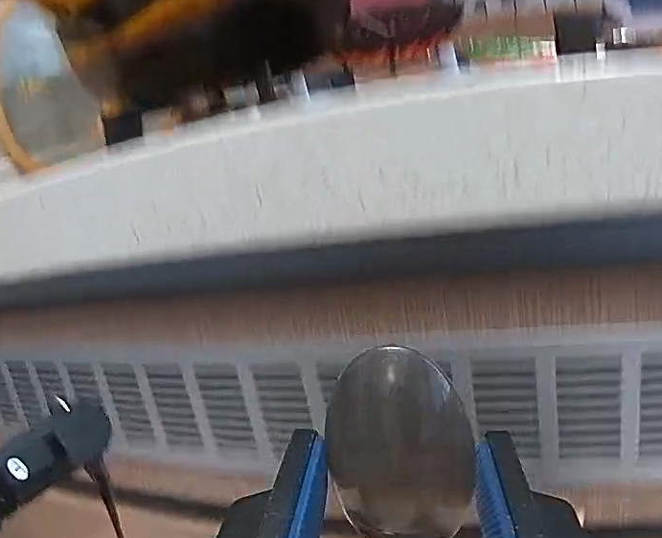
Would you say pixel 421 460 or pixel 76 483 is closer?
pixel 421 460

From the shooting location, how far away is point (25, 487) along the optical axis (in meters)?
0.15

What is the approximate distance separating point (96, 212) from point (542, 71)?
21.8 cm

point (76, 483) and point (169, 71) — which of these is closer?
point (76, 483)

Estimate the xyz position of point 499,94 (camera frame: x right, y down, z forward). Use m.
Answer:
(0.058, -0.062, 0.196)

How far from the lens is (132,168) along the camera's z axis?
0.873 feet

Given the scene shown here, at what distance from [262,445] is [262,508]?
9.05 inches

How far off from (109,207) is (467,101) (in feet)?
0.59

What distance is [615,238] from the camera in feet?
0.71

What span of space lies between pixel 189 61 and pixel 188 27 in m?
0.04

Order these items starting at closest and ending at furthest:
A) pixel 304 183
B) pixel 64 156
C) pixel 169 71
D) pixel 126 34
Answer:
pixel 304 183 → pixel 126 34 → pixel 169 71 → pixel 64 156

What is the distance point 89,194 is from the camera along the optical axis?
28.1cm

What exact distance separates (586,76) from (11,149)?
0.72m

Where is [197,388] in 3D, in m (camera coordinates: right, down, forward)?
(-0.076, 0.066, 0.321)

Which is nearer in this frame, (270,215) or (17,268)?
(270,215)

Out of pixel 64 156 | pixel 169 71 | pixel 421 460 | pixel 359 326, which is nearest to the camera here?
pixel 421 460

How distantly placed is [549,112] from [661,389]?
0.13m

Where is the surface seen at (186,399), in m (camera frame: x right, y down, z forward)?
(-0.084, 0.074, 0.327)

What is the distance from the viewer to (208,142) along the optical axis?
24.6cm

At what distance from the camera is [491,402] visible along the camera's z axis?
256mm

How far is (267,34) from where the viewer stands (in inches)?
19.99

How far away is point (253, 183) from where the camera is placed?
0.24m

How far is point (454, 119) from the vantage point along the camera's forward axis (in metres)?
0.20
